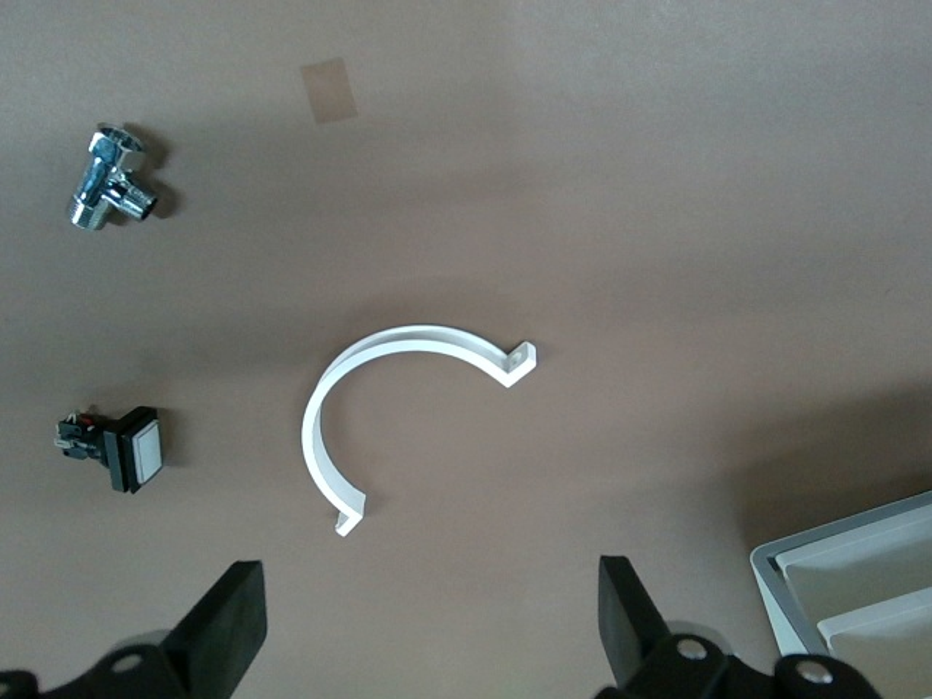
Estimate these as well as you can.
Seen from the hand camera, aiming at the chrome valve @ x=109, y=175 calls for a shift up.
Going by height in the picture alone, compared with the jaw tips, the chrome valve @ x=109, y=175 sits higher.
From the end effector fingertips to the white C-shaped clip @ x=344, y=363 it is 21.2 centimeters.
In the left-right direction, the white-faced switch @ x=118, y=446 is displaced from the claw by 21.7 centimeters left.
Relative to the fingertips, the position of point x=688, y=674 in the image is lower.
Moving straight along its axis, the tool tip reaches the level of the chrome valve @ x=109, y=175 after 15.0 centimeters.
